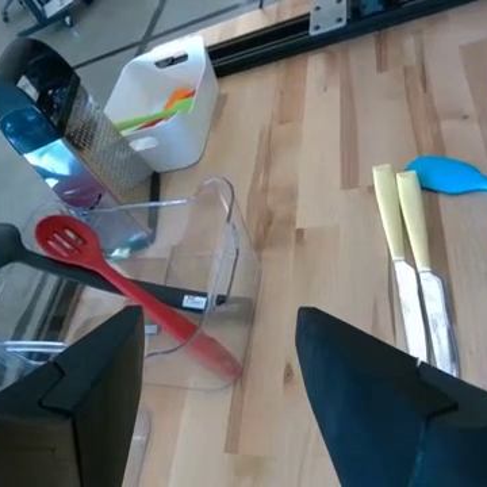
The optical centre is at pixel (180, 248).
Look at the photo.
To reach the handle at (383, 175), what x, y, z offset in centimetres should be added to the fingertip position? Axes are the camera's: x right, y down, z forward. (18.7, -9.0, 31.5)
